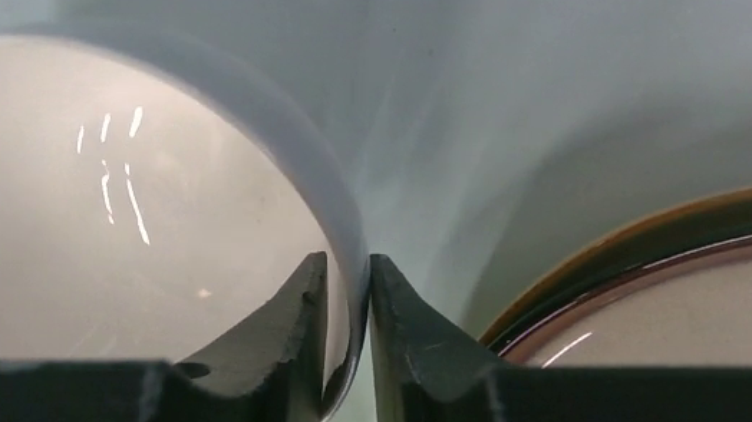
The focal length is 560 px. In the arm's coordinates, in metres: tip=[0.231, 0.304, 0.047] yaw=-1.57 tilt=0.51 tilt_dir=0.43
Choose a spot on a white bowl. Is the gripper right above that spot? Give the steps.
White bowl: pixel (108, 188)
Where the gripper would land: (366, 205)
Offset right in the picture ≈ -0.074 m
Offset up in the picture ≈ 0.010 m
Picture right, in the arm's axes = (cos(yaw), sin(yaw)) = (cos(-1.57), sin(-1.57)) = (0.001, -1.000)
Picture up, in the arm's axes = (-sin(yaw), cos(yaw)) = (1.000, 0.001)
Move = offset right · picture right + offset up · picture up = -0.074 · (0.001, -1.000) + 0.010 · (1.000, 0.001) = (0.010, 0.074) m
Goal = tip + move = (0.231, 0.304) + (0.010, 0.074) = (0.241, 0.378) m
Distance to move = √(0.010² + 0.074²) = 0.075 m
Lined up (within 0.02 m)? 0.075 ≥ 0.02, so no
